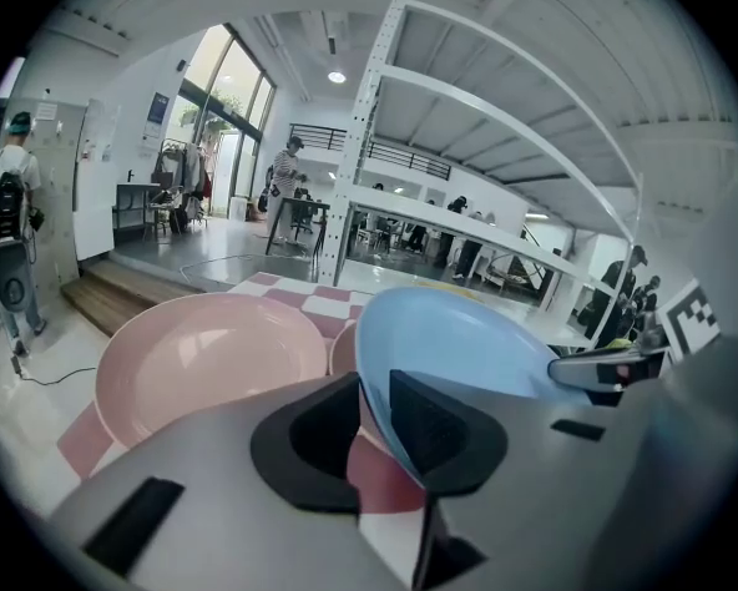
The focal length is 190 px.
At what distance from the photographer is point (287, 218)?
246.6 centimetres

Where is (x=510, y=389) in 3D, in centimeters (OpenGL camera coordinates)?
(14.5, -10.0, -15.7)

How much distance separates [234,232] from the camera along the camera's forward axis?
2.79 meters

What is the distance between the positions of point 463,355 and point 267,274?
0.46 metres

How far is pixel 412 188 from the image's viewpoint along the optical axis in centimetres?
570.4

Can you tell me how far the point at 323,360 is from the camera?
192 mm

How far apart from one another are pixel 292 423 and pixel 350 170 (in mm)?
580

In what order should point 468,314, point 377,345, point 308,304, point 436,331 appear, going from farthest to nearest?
point 308,304 > point 468,314 > point 436,331 > point 377,345

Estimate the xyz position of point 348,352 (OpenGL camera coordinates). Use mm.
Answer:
(-24, -66, -213)

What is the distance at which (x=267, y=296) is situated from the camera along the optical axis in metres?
0.36

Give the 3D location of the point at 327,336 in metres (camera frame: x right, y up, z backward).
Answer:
(-0.066, -0.064, -0.292)

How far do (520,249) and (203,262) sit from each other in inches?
93.95

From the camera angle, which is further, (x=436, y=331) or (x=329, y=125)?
(x=329, y=125)

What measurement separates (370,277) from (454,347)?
0.78 metres

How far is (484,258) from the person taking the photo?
3674 mm

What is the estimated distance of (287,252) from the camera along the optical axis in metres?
2.39

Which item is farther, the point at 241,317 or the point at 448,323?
the point at 241,317

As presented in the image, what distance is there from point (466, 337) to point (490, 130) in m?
0.85

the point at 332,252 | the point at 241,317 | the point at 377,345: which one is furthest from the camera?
the point at 332,252

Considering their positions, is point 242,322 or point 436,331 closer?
point 436,331

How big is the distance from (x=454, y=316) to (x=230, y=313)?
0.996 ft

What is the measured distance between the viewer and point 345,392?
3.36 inches

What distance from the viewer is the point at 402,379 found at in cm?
9.1
